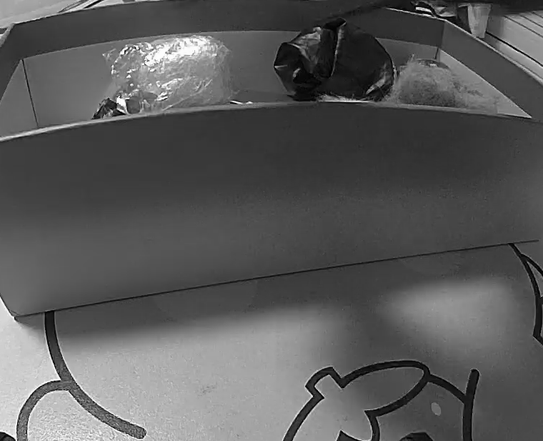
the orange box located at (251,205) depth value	12.8 centimeters.
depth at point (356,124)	11.7 centimeters.
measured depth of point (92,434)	10.7 centimeters.
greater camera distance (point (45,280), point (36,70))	Point (36,70).
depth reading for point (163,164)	10.8 centimeters.
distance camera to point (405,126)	12.2 centimeters.
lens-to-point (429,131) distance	12.6 centimeters.
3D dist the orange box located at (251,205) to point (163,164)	3.0 centimeters.
